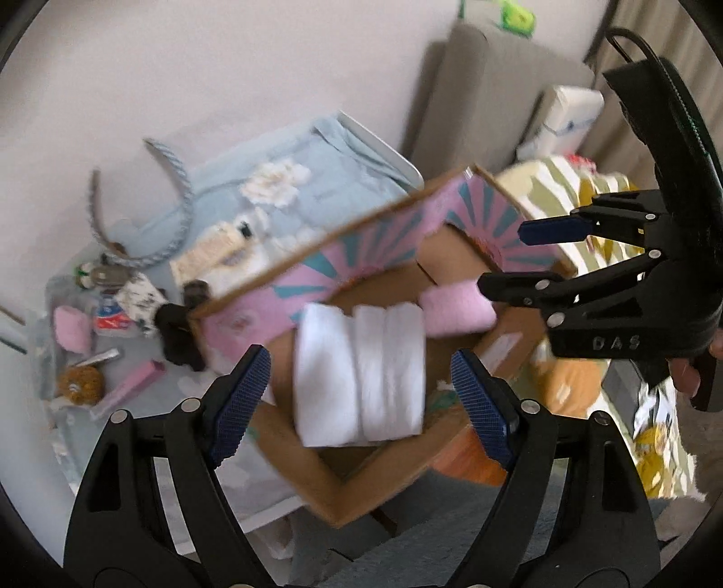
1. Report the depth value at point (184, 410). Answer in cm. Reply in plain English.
Roughly 6.4 cm from the viewpoint.
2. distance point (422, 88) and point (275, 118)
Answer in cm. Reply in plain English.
30.7 cm or so.
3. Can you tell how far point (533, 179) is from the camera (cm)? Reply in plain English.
Estimated at 50.8 cm.
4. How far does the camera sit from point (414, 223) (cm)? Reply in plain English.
Depth: 26.8 cm.
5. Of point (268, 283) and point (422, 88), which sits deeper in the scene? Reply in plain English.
Looks like point (422, 88).
